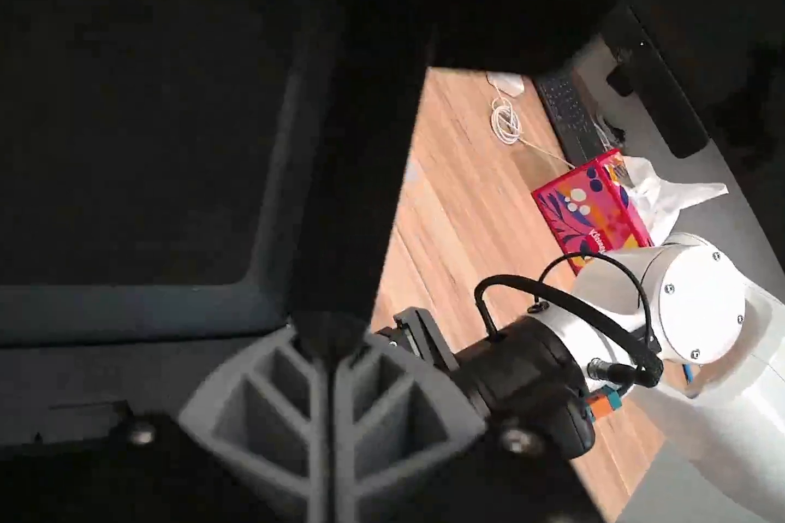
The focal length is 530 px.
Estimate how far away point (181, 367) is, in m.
0.265
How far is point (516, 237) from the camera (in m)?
0.762
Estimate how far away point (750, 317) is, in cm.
31.5
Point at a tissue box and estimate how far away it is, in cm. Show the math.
Position in the image: (586, 206)
Endpoints: (549, 228), (628, 198)
Size in pixels = sqrt((628 - 549)^2 + (228 - 198)^2) = 85 px
Physical size: about 12.3 cm
Distance = focal length * physical size / size in pixels = 530 * 12.3 / 85 = 76.7 cm
